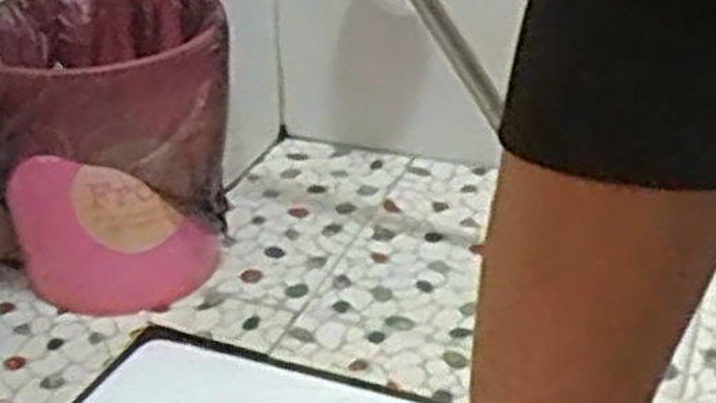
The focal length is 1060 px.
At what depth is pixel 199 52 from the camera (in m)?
0.834

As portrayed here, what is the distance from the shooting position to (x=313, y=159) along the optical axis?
1.142 m

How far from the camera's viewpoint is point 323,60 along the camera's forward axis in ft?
3.746

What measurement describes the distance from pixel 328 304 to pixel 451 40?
243 millimetres

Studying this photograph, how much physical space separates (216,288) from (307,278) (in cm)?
8.2

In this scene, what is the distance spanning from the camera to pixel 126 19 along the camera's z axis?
93.9cm

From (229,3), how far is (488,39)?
0.819 feet

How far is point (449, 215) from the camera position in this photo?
102.5 centimetres

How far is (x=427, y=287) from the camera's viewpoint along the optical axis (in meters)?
0.928

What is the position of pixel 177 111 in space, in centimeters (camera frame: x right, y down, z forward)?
(-14.3, -7.1, 82.9)

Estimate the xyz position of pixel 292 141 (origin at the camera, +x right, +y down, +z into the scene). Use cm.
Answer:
(-7.2, -6.5, 115.7)

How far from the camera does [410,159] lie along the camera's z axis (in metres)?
1.121

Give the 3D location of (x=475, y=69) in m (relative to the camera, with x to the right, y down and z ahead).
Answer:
(0.091, -0.105, 0.866)

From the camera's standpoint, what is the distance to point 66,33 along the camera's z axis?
0.920 meters

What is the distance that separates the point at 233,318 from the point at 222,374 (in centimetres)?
7.2

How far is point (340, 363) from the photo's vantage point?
84.1 cm

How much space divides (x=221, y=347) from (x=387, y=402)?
0.150m
